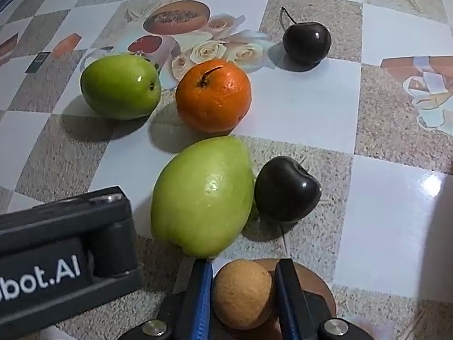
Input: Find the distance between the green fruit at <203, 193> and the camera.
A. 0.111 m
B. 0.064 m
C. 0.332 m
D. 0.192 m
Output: A. 0.111 m
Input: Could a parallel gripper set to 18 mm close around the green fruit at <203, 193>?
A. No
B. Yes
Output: A. No
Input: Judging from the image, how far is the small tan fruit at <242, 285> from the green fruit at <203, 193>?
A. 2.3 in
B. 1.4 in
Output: B. 1.4 in
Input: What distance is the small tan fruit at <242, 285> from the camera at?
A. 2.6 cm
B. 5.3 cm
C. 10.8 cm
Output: C. 10.8 cm
